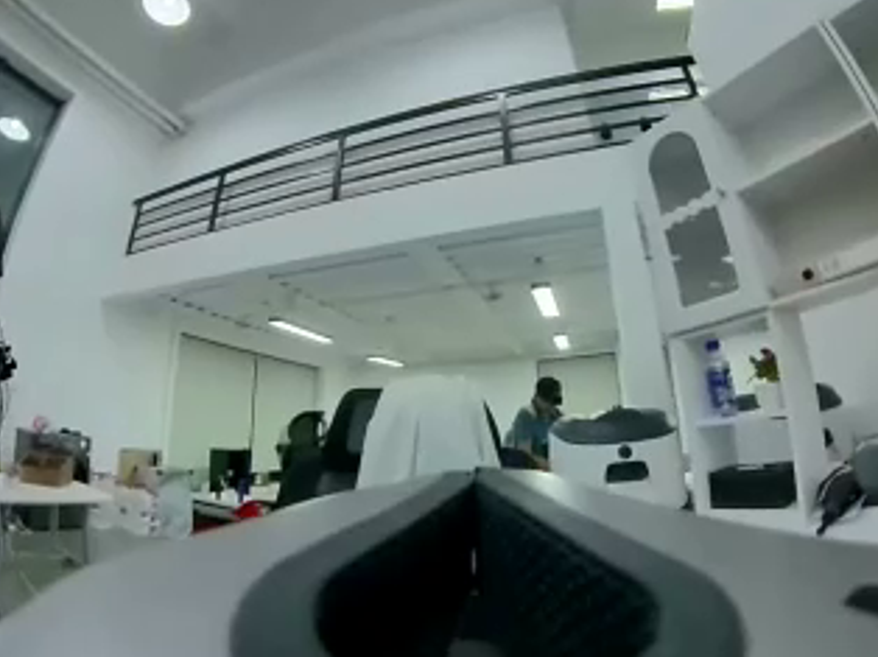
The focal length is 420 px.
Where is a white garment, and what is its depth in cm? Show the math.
Position in the image: (429, 429)
Endpoints: (364, 436), (491, 415)
Span in the image = sqrt((491 - 364)^2 + (436 - 415)^2) = 129 px
Real span: about 24.3 cm
Depth = focal length * real span / span in the image = 420 * 24.3 / 129 = 79.1 cm
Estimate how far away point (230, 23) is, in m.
4.090
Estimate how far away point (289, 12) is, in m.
4.110
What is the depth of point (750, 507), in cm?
84.3
